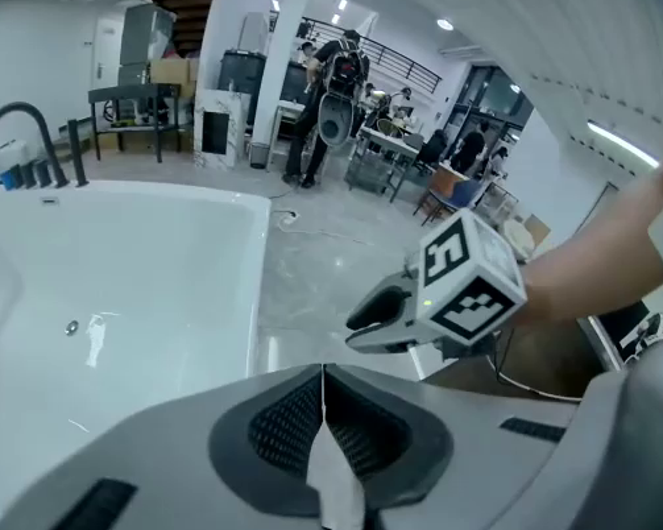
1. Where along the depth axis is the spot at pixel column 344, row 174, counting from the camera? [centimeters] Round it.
273
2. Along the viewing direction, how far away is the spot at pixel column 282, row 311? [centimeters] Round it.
92
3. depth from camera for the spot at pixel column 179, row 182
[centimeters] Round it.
144
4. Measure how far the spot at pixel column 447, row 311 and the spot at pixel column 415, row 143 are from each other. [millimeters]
4224
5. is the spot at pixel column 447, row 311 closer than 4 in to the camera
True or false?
false
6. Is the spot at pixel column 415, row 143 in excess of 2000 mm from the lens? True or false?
true
